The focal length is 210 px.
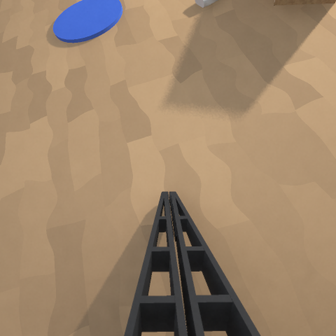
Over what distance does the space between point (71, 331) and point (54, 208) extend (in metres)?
0.076

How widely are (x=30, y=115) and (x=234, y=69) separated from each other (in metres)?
0.193

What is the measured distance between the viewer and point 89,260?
128mm

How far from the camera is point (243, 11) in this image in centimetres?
22.0

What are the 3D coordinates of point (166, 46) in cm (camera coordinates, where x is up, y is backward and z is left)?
(12.2, -21.3, 0.2)

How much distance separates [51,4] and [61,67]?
0.157m

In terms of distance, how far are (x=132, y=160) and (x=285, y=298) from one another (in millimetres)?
120

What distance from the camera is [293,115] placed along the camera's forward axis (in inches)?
6.17

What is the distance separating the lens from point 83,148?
0.552ft

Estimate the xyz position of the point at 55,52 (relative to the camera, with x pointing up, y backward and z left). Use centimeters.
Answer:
(13.6, -23.8, 13.2)

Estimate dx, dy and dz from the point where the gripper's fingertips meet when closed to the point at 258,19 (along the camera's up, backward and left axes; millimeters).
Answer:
(160, -72, -86)

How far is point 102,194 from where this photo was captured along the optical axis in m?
0.148

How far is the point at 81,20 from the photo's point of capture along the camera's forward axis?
0.832 feet

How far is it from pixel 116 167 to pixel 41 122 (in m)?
0.095

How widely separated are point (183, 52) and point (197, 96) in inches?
2.34

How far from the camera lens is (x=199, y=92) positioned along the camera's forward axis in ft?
0.586

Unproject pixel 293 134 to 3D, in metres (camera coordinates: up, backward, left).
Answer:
(0.023, -0.150, -0.084)

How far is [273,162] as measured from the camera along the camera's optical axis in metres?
0.142

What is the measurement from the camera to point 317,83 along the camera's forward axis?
166 mm
